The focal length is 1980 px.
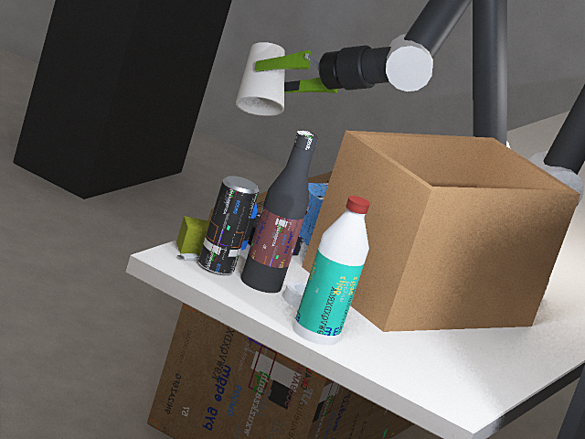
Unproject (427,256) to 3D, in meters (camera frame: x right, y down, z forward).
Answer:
(0.188, 0.052, 2.757)

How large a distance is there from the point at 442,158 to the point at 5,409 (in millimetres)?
1419

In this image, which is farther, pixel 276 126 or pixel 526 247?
pixel 276 126

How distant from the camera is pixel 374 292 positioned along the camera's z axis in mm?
2790

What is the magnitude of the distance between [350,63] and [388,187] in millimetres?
398

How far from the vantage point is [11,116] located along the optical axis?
18.618ft

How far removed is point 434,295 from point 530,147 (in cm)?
112.2

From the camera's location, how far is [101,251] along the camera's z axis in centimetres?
494.4

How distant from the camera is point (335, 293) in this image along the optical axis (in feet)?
8.667

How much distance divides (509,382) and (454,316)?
0.510ft

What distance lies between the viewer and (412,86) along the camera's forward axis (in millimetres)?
3066

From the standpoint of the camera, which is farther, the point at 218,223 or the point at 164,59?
the point at 164,59

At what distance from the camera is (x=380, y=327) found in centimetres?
277.8

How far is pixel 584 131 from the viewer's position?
2982mm

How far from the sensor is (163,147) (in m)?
5.492

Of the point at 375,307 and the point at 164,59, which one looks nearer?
the point at 375,307

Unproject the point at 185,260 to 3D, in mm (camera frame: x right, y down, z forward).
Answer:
(-152, 58, 2802)

